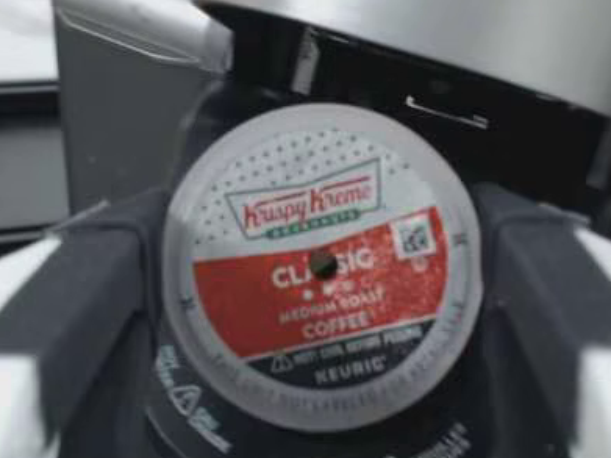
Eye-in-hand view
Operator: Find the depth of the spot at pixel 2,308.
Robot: 3.2 inches or so.
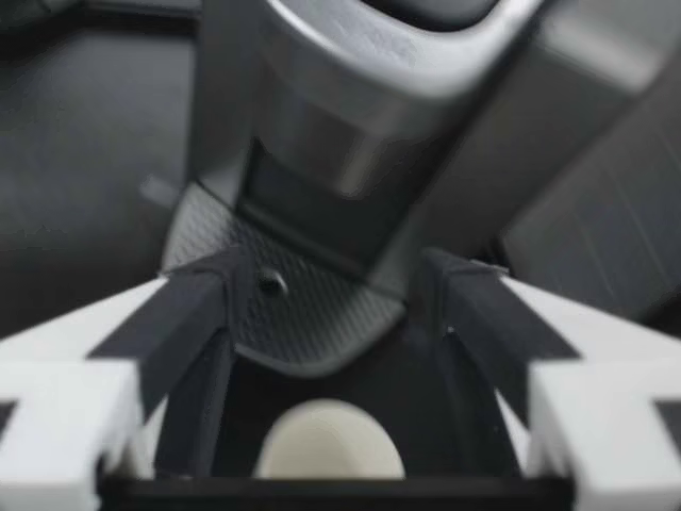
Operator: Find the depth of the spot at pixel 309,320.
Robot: 18.8 inches or so.
